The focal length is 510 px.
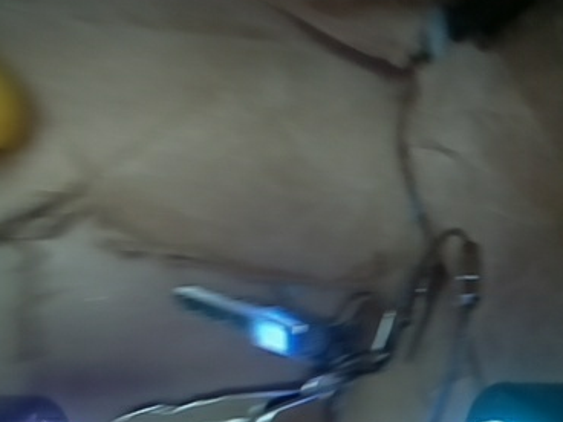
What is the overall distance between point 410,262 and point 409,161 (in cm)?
2.5

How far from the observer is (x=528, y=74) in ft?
0.345

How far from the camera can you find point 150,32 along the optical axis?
123 mm

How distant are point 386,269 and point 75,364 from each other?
0.243 feet

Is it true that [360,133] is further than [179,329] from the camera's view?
Yes

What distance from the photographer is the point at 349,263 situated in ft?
0.397

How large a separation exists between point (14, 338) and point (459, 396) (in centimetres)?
10.1

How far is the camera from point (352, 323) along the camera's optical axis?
0.117 m

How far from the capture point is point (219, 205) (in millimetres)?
117

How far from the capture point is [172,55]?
0.403ft

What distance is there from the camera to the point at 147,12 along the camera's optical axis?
0.400ft

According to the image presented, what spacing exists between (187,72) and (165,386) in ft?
0.240

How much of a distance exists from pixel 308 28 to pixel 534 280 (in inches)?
3.13

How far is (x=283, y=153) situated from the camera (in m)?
0.124

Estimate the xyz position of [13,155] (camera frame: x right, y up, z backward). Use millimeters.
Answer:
(-58, 12, -107)

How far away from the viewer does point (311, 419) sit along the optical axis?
0.109 m

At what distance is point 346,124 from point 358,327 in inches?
1.99

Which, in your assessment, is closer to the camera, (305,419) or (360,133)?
(305,419)

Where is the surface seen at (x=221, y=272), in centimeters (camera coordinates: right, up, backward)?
(-1.4, -1.4, -11.3)

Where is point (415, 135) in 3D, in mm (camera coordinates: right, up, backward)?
(32, 18, -123)
